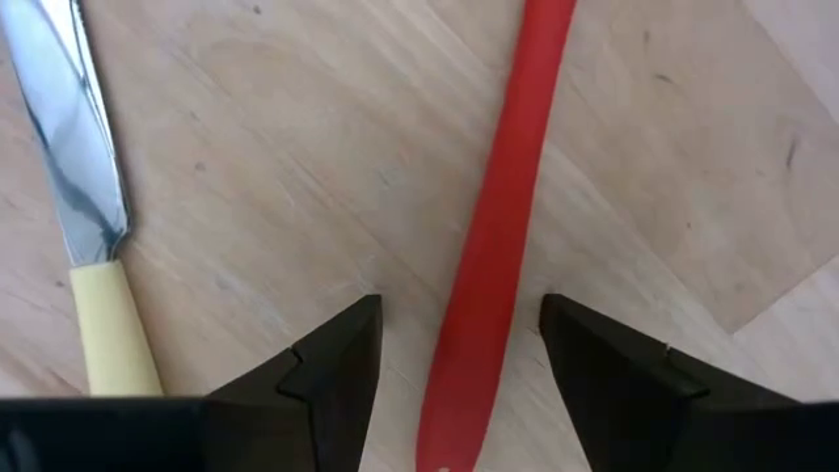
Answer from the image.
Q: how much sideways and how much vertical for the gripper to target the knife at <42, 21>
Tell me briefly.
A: Shift 86 mm left and 67 mm up.
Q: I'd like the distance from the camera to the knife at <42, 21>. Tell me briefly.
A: 84 mm.
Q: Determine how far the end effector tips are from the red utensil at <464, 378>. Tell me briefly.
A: Distance is 17 mm.
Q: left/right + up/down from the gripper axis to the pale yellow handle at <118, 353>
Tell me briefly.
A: Just 81 mm left and 4 mm down.
